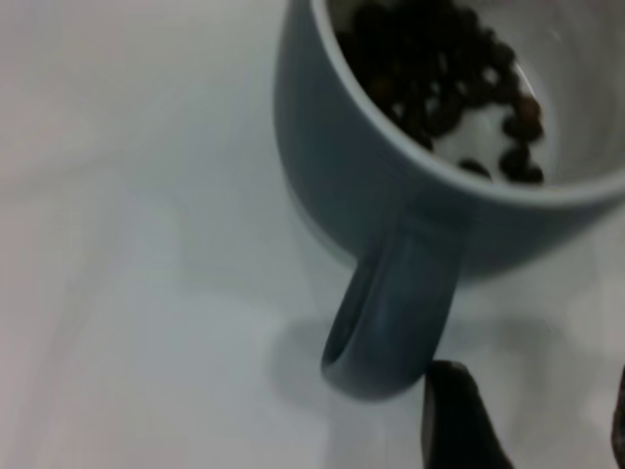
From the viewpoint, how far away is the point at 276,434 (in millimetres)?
187

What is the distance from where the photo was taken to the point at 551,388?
19.2cm

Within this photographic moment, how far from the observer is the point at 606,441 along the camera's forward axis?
0.628ft

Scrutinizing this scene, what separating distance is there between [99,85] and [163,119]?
24 millimetres

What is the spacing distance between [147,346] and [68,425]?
0.109 feet

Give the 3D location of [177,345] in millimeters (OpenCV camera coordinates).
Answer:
(-41, 34, 189)

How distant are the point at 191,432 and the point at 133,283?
5.0cm

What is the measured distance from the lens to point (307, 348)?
19.1 centimetres

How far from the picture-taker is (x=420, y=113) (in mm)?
205

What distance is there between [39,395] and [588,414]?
173 mm

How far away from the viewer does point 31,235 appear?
191 millimetres

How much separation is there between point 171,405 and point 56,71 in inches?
4.53

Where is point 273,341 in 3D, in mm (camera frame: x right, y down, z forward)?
(-11, 33, 190)

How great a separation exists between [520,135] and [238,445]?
13.9 cm

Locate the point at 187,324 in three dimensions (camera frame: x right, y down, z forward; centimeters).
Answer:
(-3.8, 2.7, 19.0)

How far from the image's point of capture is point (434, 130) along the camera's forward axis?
20.5 cm

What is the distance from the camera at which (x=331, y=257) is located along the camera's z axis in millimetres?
194

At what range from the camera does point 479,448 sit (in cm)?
8.8
